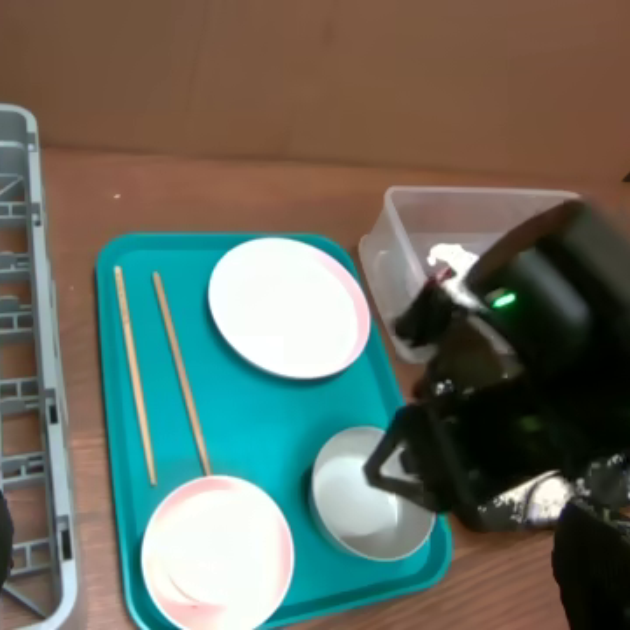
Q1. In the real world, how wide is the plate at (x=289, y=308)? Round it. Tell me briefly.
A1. Around 19 cm, I'd say.

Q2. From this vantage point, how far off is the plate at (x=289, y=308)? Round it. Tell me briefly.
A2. 65 cm from the camera.

